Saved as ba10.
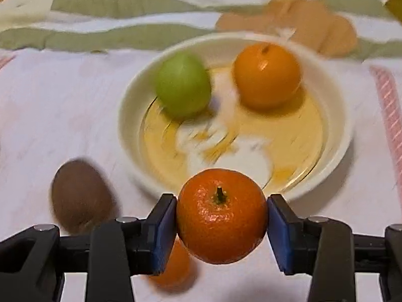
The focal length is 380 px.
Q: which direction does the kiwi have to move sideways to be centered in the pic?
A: right
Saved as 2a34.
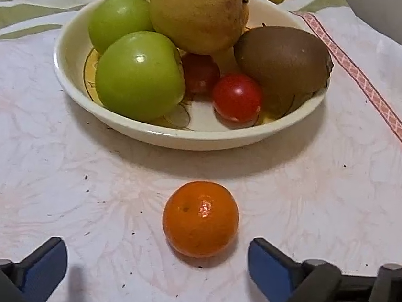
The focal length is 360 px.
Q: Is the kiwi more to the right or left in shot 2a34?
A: right
